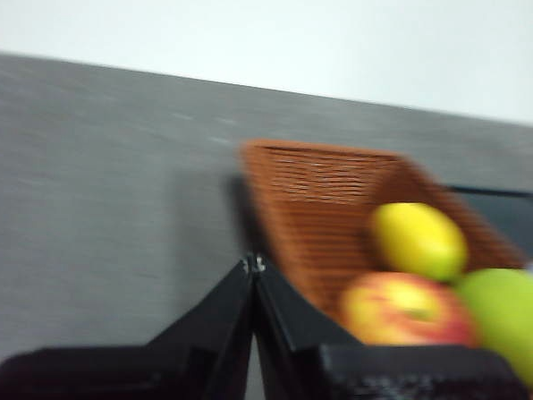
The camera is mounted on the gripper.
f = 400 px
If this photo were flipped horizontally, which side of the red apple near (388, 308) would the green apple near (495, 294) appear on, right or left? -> left
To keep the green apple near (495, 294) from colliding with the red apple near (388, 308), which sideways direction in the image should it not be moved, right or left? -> left
